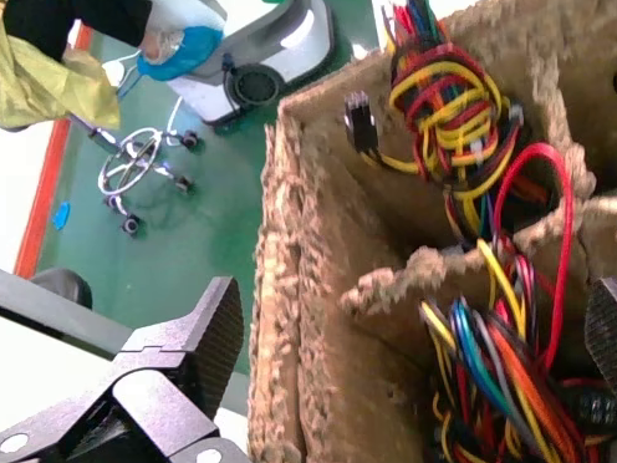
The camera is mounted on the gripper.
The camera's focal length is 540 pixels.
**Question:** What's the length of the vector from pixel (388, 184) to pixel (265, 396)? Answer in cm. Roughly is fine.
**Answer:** 11

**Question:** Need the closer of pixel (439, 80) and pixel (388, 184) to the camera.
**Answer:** pixel (439, 80)

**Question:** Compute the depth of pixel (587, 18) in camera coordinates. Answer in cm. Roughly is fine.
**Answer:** 19

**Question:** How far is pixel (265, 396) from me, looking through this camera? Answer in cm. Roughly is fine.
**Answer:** 15

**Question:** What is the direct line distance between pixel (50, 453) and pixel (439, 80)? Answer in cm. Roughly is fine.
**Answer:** 15

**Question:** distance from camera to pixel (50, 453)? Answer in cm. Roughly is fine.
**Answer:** 9

